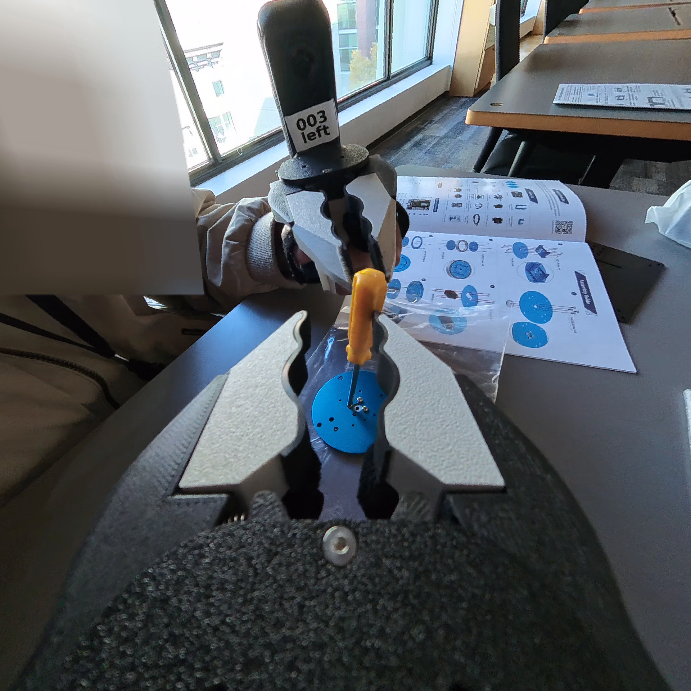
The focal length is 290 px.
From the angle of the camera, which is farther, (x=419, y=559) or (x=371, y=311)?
(x=371, y=311)

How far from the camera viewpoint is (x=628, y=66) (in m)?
0.993

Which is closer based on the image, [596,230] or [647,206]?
[596,230]

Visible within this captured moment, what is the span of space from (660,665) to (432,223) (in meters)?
0.451

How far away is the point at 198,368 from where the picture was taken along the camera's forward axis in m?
0.304

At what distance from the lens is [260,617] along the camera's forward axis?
4.2 centimetres

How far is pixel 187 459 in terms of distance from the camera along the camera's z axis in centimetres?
6.8

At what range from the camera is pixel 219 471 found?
65 mm

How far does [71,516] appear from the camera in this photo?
0.221 metres

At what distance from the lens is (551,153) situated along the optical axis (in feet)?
3.825

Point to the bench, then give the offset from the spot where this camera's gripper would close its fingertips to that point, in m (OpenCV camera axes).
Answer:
(560, 430), offset (0.174, 0.084, 0.081)

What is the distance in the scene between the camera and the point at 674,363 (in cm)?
26.3

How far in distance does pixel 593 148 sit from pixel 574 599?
107.3 centimetres

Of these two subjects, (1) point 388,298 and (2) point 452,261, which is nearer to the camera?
(1) point 388,298

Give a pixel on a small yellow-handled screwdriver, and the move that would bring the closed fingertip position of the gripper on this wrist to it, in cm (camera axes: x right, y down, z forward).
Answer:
[364, 314], offset (1.1, -0.1, -0.2)

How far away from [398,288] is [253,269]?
17.6cm

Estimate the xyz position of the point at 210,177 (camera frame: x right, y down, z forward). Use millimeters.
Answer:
(-881, -1095, 1891)

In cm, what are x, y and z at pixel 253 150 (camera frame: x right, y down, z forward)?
(-65.8, -140.2, 208.2)

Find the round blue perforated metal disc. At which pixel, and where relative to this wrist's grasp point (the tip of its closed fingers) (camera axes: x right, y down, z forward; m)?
(337, 422), offset (-0.006, 0.081, 0.097)
